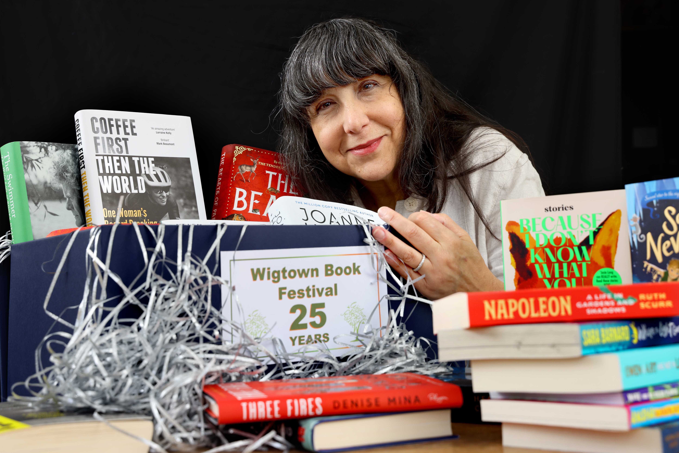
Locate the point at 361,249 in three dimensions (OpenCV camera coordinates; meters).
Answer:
(0.03, 0.04, 0.83)

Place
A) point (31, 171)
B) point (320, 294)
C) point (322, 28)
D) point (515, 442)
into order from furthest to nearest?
point (322, 28), point (31, 171), point (320, 294), point (515, 442)

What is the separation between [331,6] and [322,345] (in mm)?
1326

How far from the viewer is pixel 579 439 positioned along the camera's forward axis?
56cm

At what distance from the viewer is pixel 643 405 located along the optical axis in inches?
20.6

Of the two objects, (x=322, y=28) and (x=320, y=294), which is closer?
(x=320, y=294)

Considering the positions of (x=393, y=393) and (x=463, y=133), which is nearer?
(x=393, y=393)

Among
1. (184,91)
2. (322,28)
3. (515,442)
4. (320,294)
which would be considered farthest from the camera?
(184,91)

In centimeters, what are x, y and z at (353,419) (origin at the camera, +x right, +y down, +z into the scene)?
(1, 21, 58)

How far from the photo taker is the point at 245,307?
29.2 inches

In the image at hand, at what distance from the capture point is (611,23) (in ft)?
5.49

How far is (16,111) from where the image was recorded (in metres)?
1.46

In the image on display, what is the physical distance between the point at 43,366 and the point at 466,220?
105 cm

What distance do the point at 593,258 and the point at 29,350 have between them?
32.5 inches

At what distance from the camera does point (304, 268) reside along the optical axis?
0.78 meters

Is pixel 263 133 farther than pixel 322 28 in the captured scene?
Yes

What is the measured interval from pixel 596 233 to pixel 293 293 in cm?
43

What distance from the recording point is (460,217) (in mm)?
1459

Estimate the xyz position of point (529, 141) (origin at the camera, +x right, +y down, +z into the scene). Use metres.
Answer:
(0.63, -0.28, 1.77)

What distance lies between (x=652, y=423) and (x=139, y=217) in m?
0.96

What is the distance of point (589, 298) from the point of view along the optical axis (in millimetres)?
555

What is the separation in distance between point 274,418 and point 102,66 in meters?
1.37

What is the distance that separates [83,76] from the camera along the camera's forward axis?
155 centimetres
